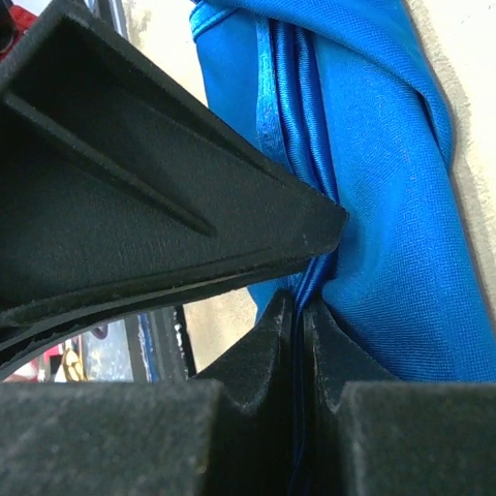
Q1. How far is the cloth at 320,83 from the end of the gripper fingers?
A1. My estimate: 0.069 m.

